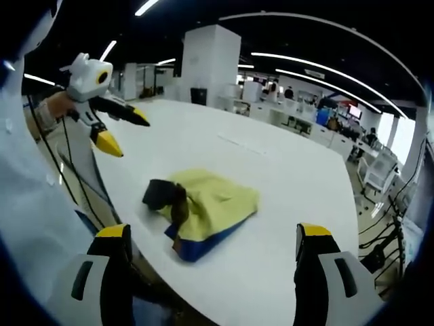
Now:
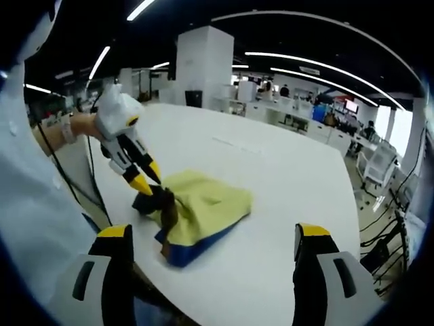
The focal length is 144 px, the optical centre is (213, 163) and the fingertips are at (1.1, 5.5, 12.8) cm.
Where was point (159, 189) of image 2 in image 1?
[171, 184]
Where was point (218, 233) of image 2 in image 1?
[227, 230]
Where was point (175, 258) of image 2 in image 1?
[186, 253]
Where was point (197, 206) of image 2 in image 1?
[208, 203]
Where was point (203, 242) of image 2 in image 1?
[214, 237]
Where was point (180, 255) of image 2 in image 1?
[190, 250]
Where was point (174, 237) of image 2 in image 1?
[185, 232]
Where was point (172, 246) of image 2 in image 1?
[183, 241]
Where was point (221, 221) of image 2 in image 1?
[230, 218]
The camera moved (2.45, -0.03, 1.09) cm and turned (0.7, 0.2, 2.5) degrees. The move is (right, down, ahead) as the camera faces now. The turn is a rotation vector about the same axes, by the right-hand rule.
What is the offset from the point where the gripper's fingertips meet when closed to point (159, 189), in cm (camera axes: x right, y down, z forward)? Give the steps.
Match in image 1: (171, 184)
Lens distortion: too large to triangulate
Depth: about 28.5 cm
Right of the camera: about -11.4 cm
Down from the camera: about 5.4 cm
From the fingertips = (right, down, depth) - fingertips = (-11.4, 5.4, 28.5) - (1.1, 5.5, 12.8) = (-12.5, -0.1, 15.7) cm
Between the fingers? no
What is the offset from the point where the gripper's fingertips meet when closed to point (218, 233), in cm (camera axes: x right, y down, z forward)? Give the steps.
Match in image 1: (227, 230)
Lens distortion: too large to triangulate
Depth: about 25.5 cm
Right of the camera: about 0.8 cm
Down from the camera: about 13.6 cm
From the fingertips = (right, down, depth) - fingertips = (0.8, 13.6, 25.5) - (1.1, 5.5, 12.8) = (-0.3, 8.1, 12.7) cm
Between the fingers? no
